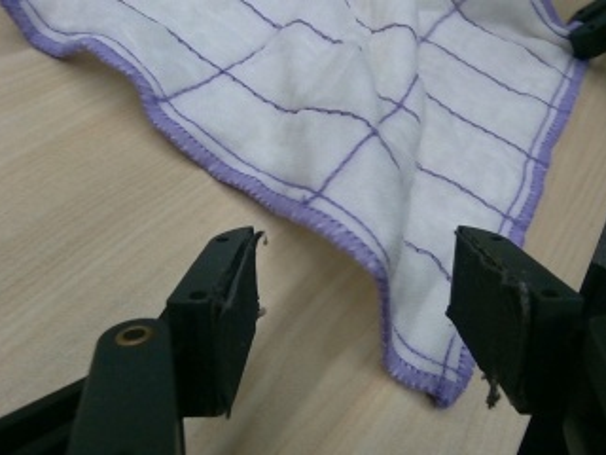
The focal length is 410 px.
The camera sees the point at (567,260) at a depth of 7in.
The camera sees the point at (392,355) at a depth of 5in.
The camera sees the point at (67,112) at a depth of 6in.
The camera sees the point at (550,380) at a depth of 3in.
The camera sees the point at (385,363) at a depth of 5in.
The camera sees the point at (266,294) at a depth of 5in.
